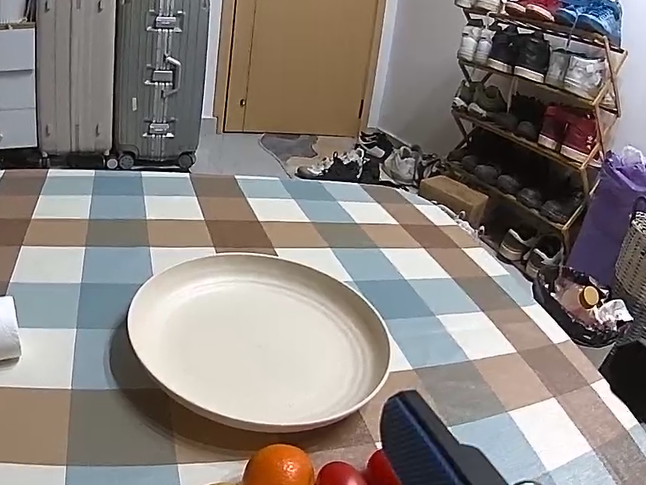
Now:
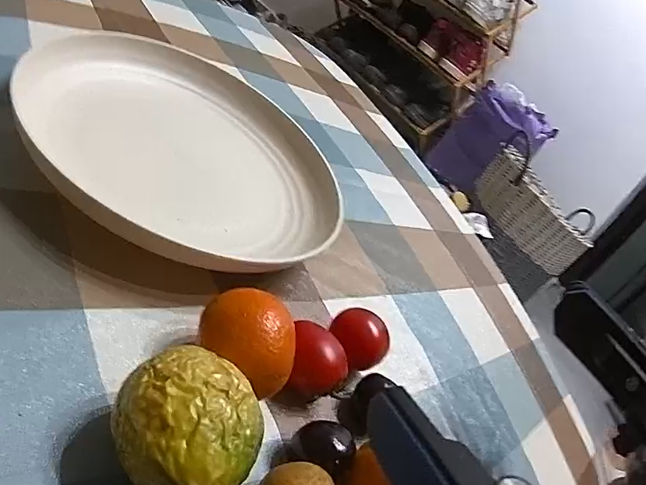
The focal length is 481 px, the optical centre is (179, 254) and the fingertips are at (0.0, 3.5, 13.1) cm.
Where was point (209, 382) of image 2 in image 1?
out of view
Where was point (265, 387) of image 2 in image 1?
out of view
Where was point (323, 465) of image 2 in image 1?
out of view
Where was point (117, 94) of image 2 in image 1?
[213, 305]
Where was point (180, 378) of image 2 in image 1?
out of view
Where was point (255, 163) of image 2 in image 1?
[329, 337]
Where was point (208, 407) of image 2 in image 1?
out of view
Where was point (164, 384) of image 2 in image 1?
out of view
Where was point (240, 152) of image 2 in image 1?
[316, 330]
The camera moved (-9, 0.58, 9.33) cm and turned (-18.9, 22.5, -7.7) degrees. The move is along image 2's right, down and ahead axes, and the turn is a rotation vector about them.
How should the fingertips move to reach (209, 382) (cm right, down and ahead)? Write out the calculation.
In image 1: out of view, so can't triangulate
Estimated depth ≈ 13.7 cm
Right of the camera ≈ 0.9 cm
Down from the camera ≈ 3.8 cm
Offset = (right, down, depth) - fingertips = (0.9, 3.8, 13.7) - (0.0, 3.5, 13.1) = (0.9, 0.3, 0.6) cm
Between the fingers? maybe
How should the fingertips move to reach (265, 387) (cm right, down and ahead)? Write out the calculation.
In image 1: out of view, so can't triangulate
Estimated depth ≈ 17.7 cm
Right of the camera ≈ 3.3 cm
Down from the camera ≈ 5.1 cm
Offset = (right, down, depth) - fingertips = (3.3, 5.1, 17.7) - (0.0, 3.5, 13.1) = (3.3, 1.6, 4.6) cm
Between the fingers? no
